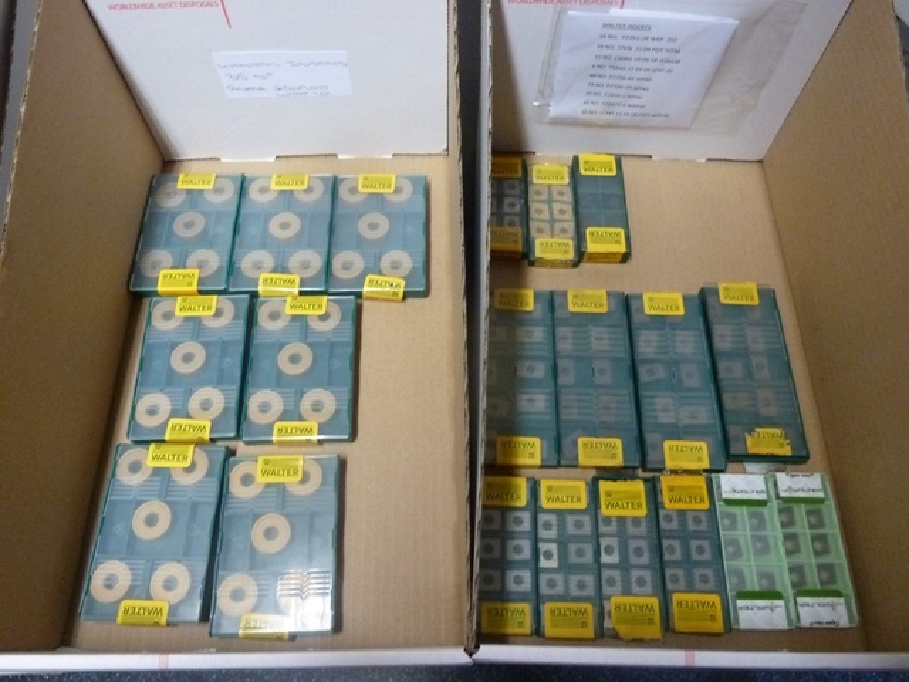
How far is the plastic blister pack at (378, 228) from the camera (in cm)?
52.8
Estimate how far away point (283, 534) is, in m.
0.423
